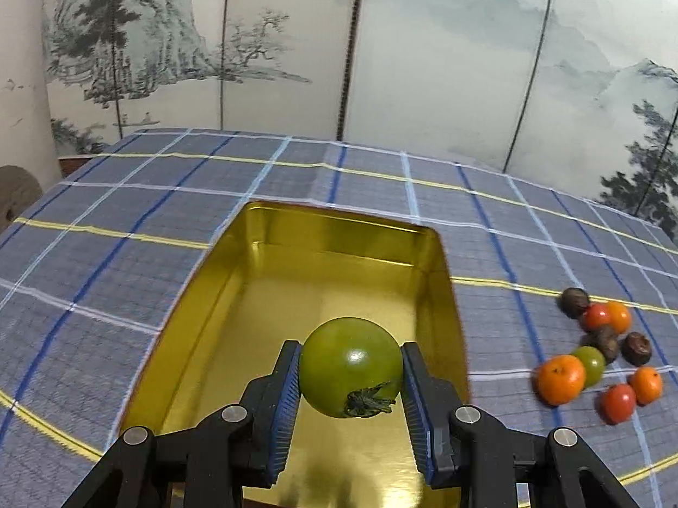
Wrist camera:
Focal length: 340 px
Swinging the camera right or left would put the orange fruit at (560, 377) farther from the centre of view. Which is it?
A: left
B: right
A
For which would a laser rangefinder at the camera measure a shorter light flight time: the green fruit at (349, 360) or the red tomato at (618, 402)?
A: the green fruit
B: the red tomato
A
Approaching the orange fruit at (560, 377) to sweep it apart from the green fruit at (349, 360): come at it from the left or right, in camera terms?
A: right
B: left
B
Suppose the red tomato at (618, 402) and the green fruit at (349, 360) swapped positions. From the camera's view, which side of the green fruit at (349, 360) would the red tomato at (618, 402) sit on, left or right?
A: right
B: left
B
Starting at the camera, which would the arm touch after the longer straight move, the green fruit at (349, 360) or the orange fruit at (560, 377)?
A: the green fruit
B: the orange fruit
B
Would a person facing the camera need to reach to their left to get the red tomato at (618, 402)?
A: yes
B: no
A
